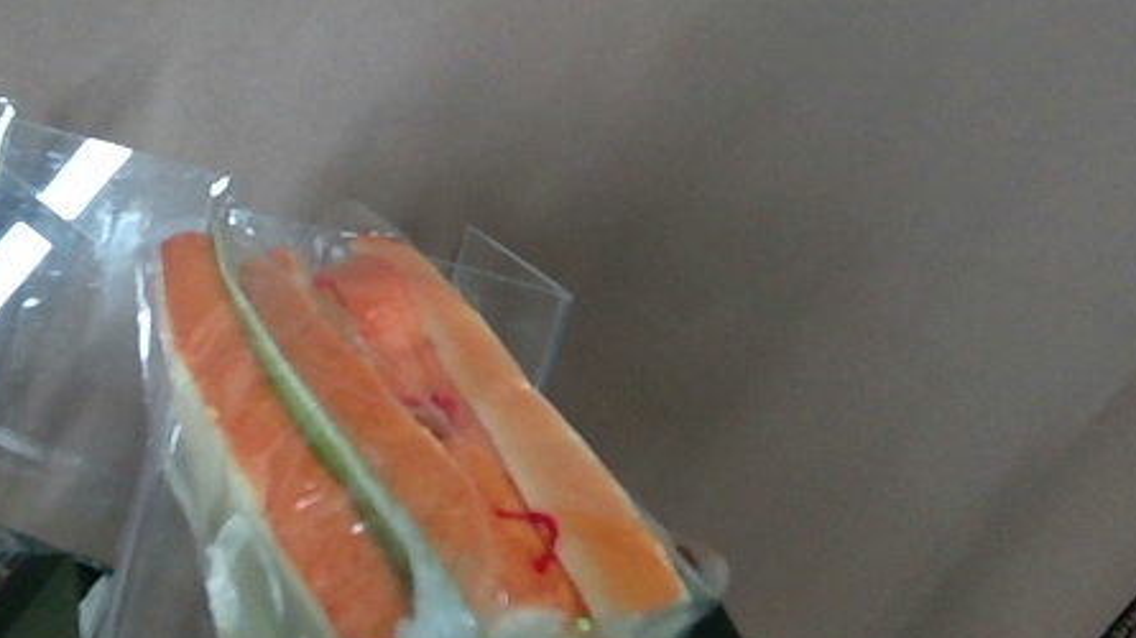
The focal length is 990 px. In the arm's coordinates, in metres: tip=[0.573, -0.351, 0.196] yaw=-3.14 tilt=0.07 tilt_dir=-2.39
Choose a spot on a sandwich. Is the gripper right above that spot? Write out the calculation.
Sandwich: at (407, 504)
Going straight down, the gripper lands at: (368, 561)
Gap right in the image ≈ 0.005 m
Gap up in the image ≈ 0.021 m
Image right, in the arm's axes = (cos(yaw), sin(yaw)) = (cos(-3.14), sin(-3.14)) = (-1.000, -0.002)
Image up, in the arm's axes = (-sin(yaw), cos(yaw)) = (0.002, -1.000)
Move = gap right × image right + gap up × image up = 0.005 × (-1.000, -0.002) + 0.021 × (0.002, -1.000) = (-0.005, -0.021) m
Goal = tip + move = (0.573, -0.351) + (-0.005, -0.021) = (0.568, -0.372) m
Length of the move = √((-0.005)² + (-0.021)²) = 0.022 m
Lined up (within 0.02 m)? 0.022 ≥ 0.02, so no
